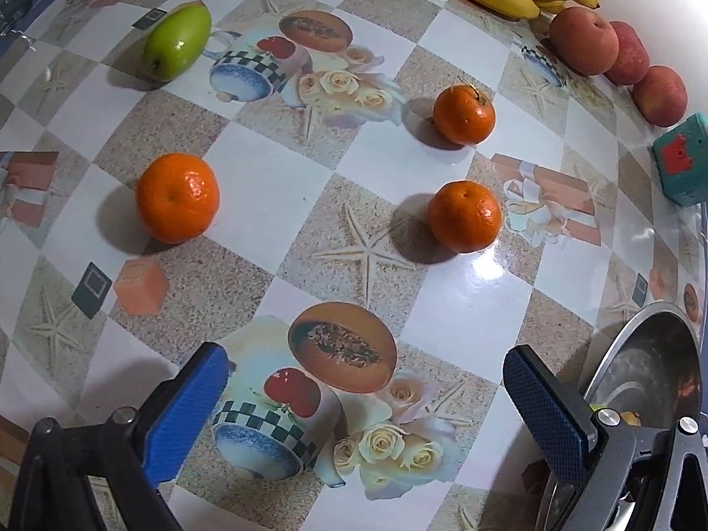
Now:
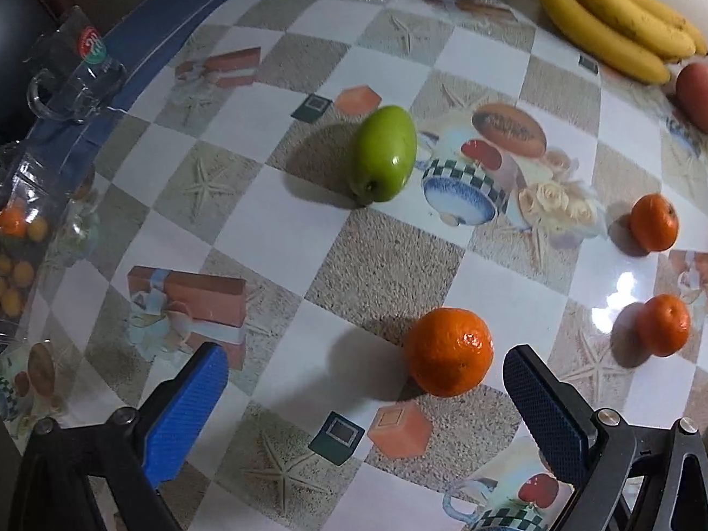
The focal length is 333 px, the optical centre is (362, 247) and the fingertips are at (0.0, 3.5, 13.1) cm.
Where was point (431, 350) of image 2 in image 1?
[147, 185]
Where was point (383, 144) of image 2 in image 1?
[170, 31]
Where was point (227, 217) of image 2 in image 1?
[61, 105]
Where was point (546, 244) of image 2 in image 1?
[318, 121]
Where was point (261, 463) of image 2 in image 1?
[40, 318]
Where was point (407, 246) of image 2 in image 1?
[179, 118]
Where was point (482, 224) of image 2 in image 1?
[254, 101]
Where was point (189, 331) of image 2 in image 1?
[14, 199]
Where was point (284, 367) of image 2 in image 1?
[66, 222]
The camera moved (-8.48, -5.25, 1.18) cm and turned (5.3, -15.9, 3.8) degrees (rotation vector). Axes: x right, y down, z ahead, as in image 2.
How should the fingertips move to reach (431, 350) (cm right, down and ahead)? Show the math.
Match in image 1: (147, 185)
Lens distortion: too large to triangulate
Estimated depth: about 12.8 cm
Right of the camera: about 2.8 cm
Down from the camera: about 4.1 cm
Offset = (right, down, depth) - fingertips = (2.8, 4.1, 12.8) - (0.0, 3.5, 13.1) = (2.8, 0.6, -0.3) cm
Between the fingers? maybe
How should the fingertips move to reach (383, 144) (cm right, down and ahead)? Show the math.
Match in image 1: (170, 31)
Lens distortion: too large to triangulate
Estimated depth: about 16.1 cm
Right of the camera: about 1.1 cm
Down from the camera: about -5.2 cm
Offset = (right, down, depth) - fingertips = (1.1, -5.2, 16.1) - (0.0, 3.5, 13.1) = (1.1, -8.7, 3.0) cm
Between the fingers? no
